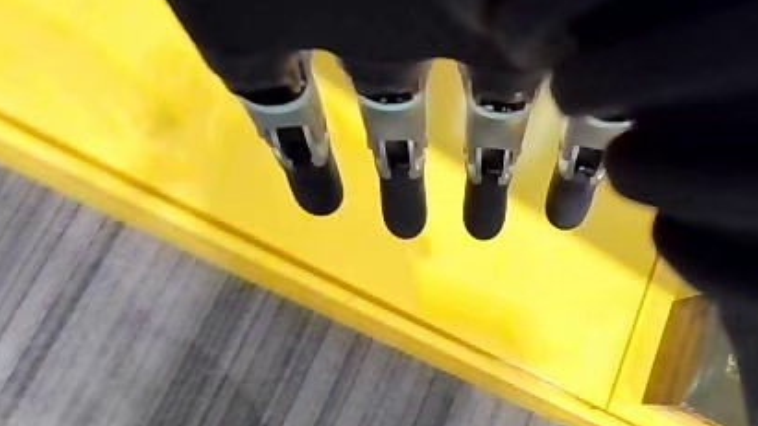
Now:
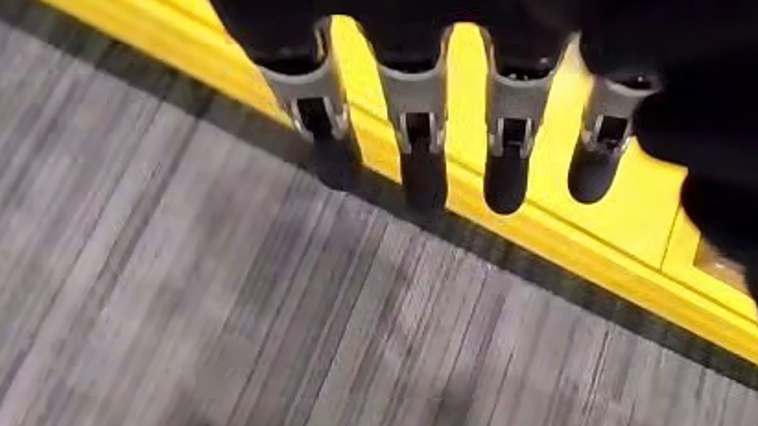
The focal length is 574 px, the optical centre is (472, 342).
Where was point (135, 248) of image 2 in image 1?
[48, 353]
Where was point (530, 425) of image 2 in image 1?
out of view
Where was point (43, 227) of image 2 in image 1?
out of view
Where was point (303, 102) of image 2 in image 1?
on the gripper
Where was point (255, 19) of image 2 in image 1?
on the gripper
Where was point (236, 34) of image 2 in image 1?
on the gripper
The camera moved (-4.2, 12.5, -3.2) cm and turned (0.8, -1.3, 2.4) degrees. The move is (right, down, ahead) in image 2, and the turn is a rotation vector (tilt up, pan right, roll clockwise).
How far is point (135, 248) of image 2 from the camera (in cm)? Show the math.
Same point in image 1: (48, 353)
Lens distortion: small
Without the rotation = (48, 353) rotated by (-0.8, 1.3, -2.4) degrees = (69, 378)
Shift in y = 378 - 248 = 130 px
Pixels from centre = 378 - 342 = 36 px
Depth = (focal length * move down - pixels from centre * move ahead) / shift = (574 * 12.5 - 36 * (-3.2)) / 130 = (7175 - (-115.2)) / 130 = 7290.2 / 130 = 56.1 cm
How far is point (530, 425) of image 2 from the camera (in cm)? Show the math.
Same point in image 1: out of view, so can't triangulate
Depth by eye ≈ 68.1 cm
